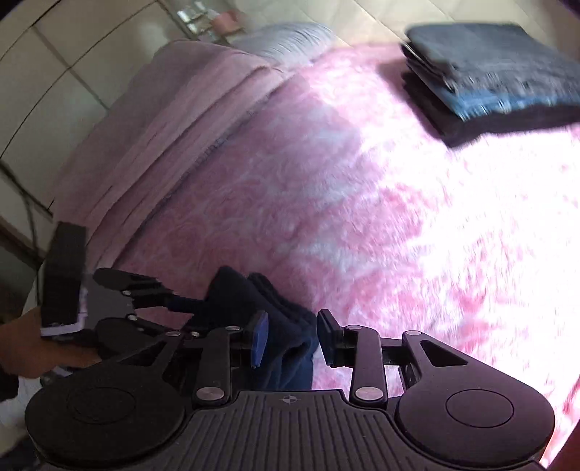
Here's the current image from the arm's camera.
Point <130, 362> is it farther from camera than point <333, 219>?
nope
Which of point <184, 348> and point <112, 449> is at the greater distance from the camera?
point <184, 348>
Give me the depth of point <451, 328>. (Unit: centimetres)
19.4 cm
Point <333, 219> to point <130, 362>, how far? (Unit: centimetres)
28.6 cm
